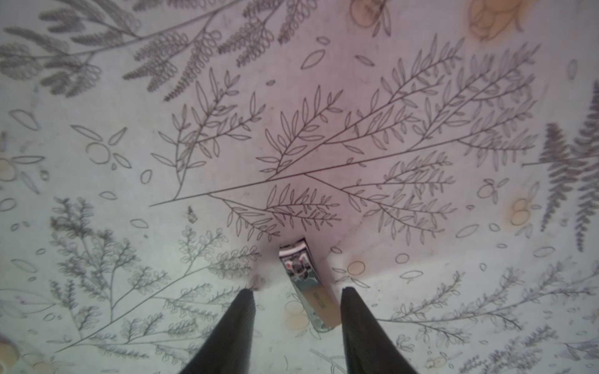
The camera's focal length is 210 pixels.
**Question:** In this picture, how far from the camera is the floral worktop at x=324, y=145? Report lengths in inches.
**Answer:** Estimated at 3.3 in.

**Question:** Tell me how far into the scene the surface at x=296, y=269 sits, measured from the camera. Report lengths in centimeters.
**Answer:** Maybe 9.6 cm.

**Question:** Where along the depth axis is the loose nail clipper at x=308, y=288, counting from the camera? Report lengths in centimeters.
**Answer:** 9.9 cm from the camera.

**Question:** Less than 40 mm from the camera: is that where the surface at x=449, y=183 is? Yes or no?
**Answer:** no

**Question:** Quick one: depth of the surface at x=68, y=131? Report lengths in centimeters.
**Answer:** About 7.7 cm.

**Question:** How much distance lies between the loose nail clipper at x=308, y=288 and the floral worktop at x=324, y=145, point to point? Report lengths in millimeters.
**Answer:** Straight line: 62 mm.

